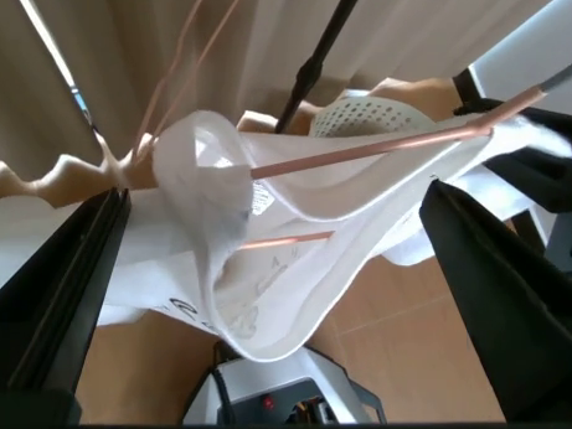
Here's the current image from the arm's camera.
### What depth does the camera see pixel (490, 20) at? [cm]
121.5 cm

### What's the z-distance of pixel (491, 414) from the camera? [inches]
54.3 in

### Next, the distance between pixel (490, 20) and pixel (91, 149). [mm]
1227 mm

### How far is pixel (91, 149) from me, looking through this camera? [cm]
115.9 cm

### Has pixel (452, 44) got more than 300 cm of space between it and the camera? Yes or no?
No

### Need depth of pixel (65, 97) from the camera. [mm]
881 mm

